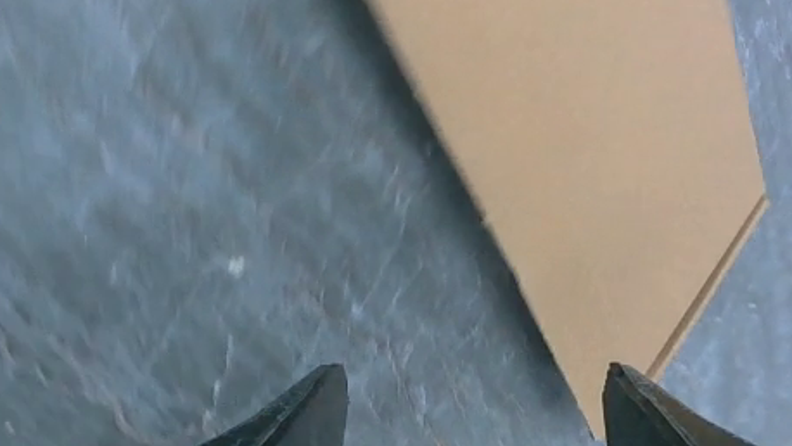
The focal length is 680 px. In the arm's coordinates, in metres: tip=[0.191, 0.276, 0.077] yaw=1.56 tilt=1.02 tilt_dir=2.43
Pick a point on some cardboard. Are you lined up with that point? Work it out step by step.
Cardboard: at (552, 12)
Where the gripper would land if lowered straight down: (303, 335)
Offset right in the image: about 0.069 m
Offset up in the image: about 0.094 m
Image right, in the arm's axes = (cos(yaw), sin(yaw)) = (cos(1.56), sin(1.56)) = (0.011, 1.000)
Image up, in the arm's axes = (-sin(yaw), cos(yaw)) = (-1.000, 0.011)
Move = offset right * image right + offset up * image up = 0.069 * (0.011, 1.000) + 0.094 * (-1.000, 0.011) = (-0.093, 0.070) m
Target = tip + move = (0.191, 0.276) + (-0.093, 0.070) = (0.098, 0.346) m
Distance to move = sqrt((-0.093)^2 + 0.070^2) = 0.116 m
Lined up (within 0.02 m)? 0.116 >= 0.02, so no
